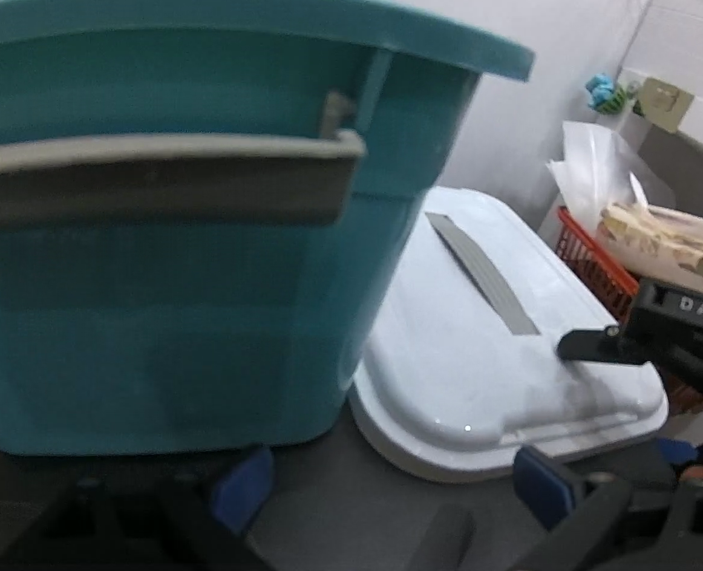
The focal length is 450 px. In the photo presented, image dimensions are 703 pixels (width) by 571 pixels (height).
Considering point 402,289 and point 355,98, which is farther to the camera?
point 402,289

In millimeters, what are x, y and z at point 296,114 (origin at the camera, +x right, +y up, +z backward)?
(-11, 33, -80)

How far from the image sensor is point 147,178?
0.049 meters

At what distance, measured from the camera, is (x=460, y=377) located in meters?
0.190

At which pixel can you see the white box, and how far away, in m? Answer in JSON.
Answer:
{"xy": [487, 355], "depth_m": 0.208}

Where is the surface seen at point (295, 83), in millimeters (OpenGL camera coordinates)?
(-11, 37, -76)

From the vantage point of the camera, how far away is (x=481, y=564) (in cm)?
13.7

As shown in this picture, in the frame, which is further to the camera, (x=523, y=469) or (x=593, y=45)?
(x=593, y=45)

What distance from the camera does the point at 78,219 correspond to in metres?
0.051

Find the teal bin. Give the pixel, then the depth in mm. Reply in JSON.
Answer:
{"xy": [153, 295], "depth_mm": 102}

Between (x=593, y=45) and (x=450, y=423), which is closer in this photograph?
(x=450, y=423)

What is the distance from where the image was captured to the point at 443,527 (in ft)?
0.487

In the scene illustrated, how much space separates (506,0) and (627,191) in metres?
0.216

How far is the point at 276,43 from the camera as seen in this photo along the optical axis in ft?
0.227

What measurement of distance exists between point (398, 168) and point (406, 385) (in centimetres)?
10.5

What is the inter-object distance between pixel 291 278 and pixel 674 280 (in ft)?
0.953

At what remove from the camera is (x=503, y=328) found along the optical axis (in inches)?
9.03

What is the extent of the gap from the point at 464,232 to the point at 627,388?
16.2 cm

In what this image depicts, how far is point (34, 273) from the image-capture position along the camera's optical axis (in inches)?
3.42
